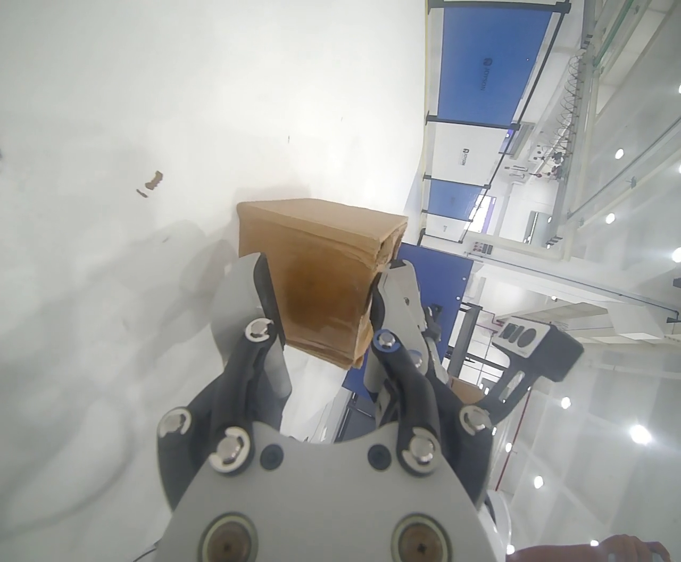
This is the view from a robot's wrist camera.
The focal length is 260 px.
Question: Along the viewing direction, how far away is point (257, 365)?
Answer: 8.6 cm.

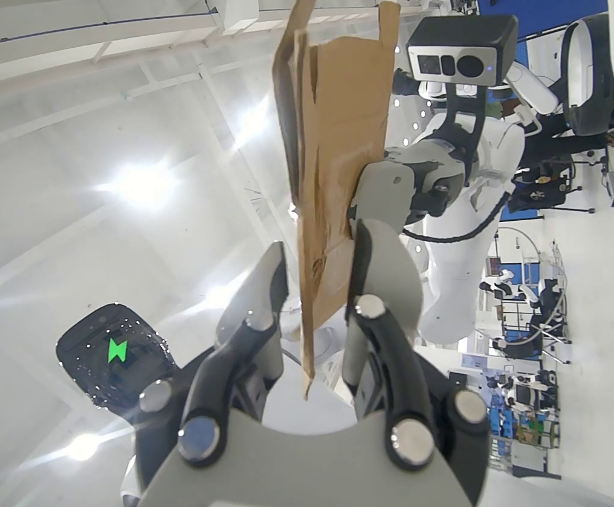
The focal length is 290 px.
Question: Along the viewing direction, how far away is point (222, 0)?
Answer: 457.1 cm.

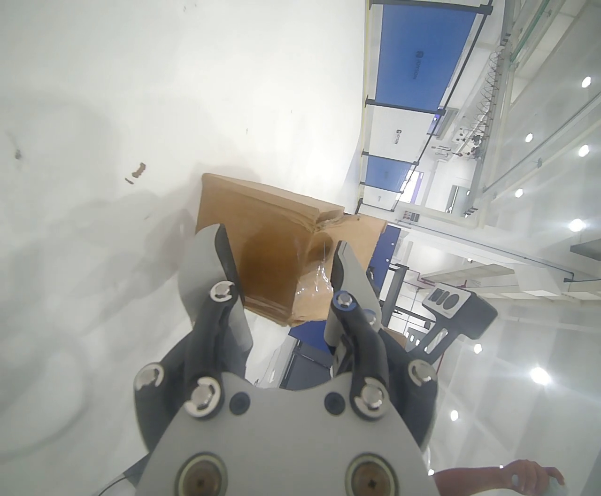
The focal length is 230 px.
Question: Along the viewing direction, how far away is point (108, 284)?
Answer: 10.7 cm.

